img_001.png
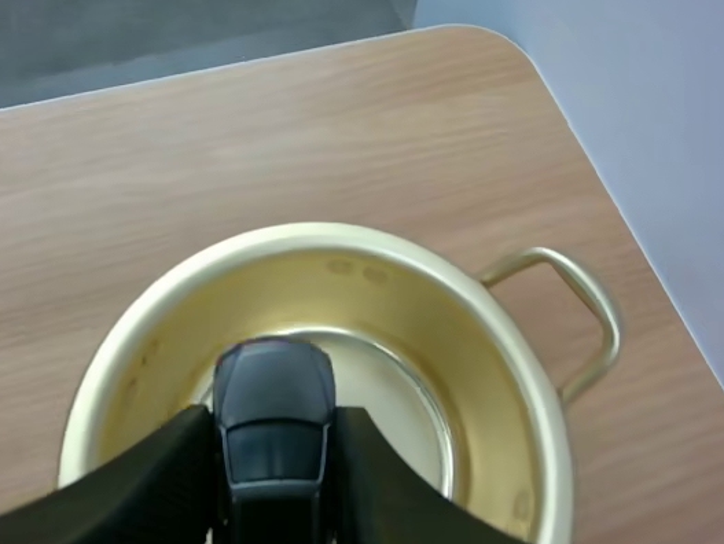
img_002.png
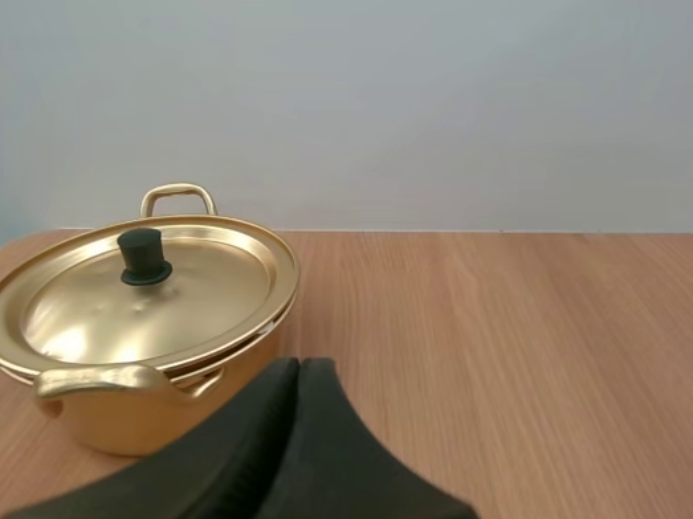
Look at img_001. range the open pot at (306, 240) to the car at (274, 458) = 10.7 centimetres
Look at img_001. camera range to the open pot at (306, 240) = 19.7 centimetres
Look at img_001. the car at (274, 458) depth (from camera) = 10.1 centimetres
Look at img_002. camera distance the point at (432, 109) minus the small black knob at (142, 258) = 16.2 centimetres
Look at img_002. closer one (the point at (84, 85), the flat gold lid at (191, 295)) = the flat gold lid at (191, 295)
